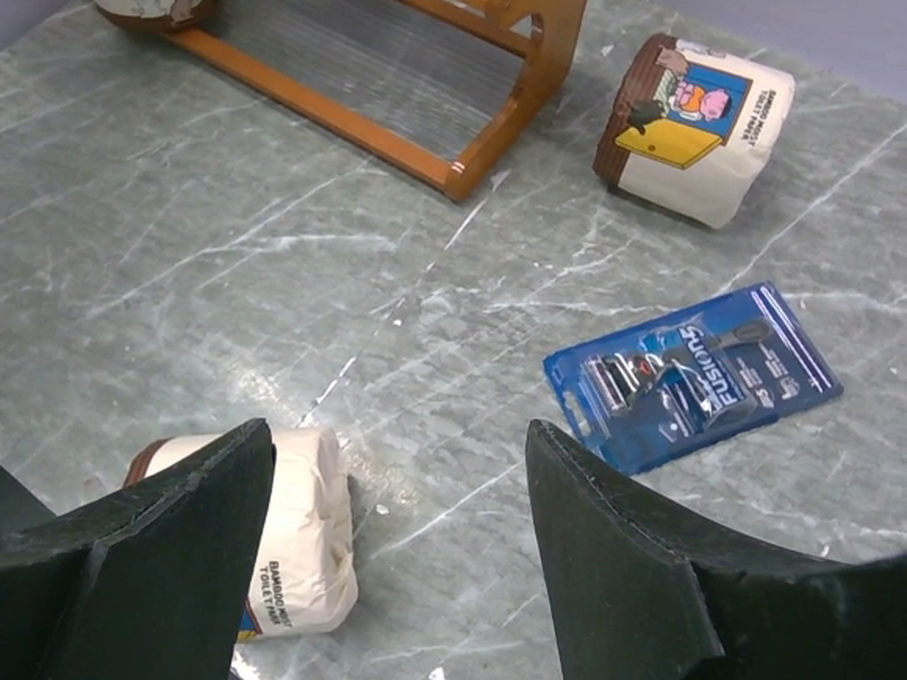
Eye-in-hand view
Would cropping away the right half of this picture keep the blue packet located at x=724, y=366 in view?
no

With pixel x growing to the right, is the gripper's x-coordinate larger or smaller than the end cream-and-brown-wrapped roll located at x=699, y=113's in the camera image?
smaller

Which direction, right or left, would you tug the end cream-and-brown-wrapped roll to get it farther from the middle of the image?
right

